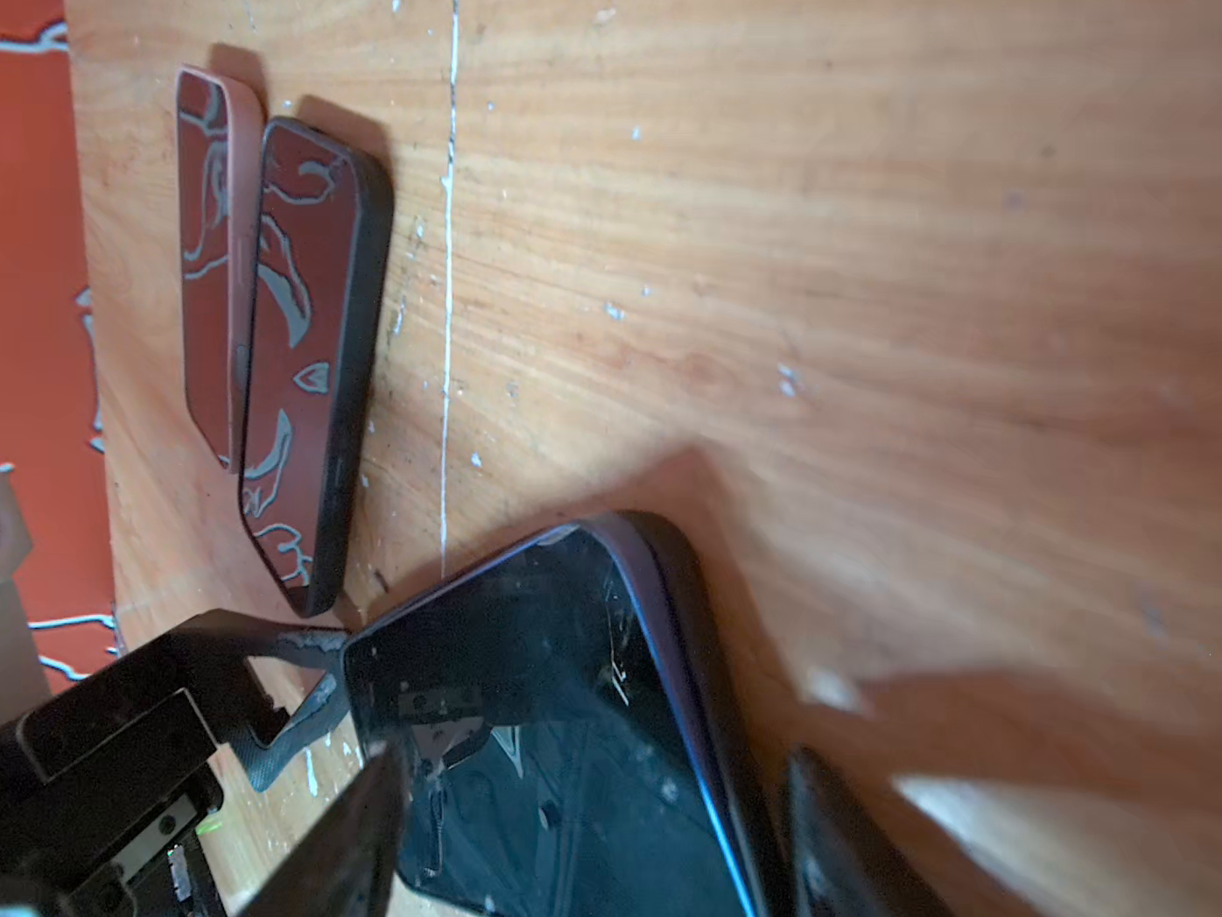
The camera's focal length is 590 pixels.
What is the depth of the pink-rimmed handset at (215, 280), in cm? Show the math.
True size ≈ 14.8 cm
Opposite edges: (211, 449), (220, 75)
Apparent size = √((220 − 211)² + (449 − 75)²) = 374 px
Distance from the camera = focal length × true size ÷ apparent size = 590 × 14.8 ÷ 374 = 23.3 cm
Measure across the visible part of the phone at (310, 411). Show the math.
True size ≈ 14.9 cm
Opposite edges: (295, 610), (331, 138)
Apparent size = √((331 − 295)² + (610 − 138)²) = 473 px
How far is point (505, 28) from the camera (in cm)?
12.4
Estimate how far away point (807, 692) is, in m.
0.09
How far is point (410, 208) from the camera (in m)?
0.16
